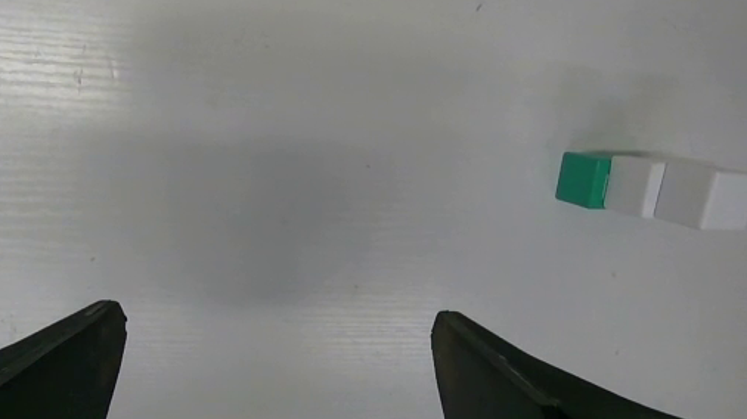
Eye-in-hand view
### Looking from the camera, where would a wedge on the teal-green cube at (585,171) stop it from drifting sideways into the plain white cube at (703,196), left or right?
right

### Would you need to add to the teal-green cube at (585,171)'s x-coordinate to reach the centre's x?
no

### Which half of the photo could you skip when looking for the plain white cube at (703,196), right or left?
left

